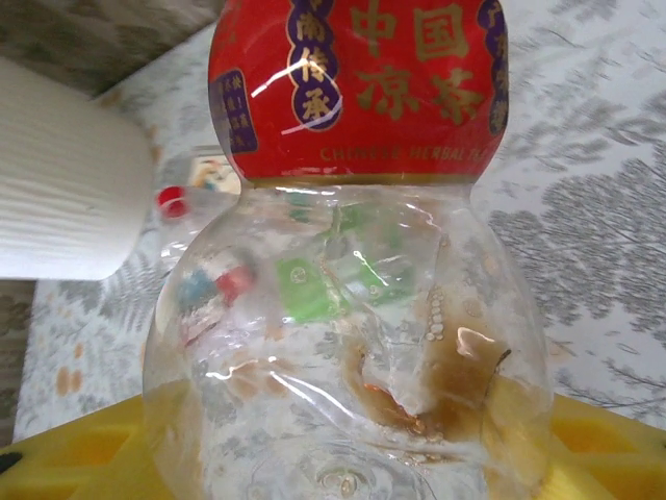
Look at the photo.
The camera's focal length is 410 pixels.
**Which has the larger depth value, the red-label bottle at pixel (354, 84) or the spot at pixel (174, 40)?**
the spot at pixel (174, 40)

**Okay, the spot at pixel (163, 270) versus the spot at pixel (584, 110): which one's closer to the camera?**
the spot at pixel (584, 110)

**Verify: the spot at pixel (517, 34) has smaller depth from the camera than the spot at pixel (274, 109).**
no

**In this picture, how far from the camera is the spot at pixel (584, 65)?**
about 9.3 inches

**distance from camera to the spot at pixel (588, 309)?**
about 8.5 inches

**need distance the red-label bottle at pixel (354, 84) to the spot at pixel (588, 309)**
about 8.1 inches

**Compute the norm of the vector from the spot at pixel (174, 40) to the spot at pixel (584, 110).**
about 19.4 inches

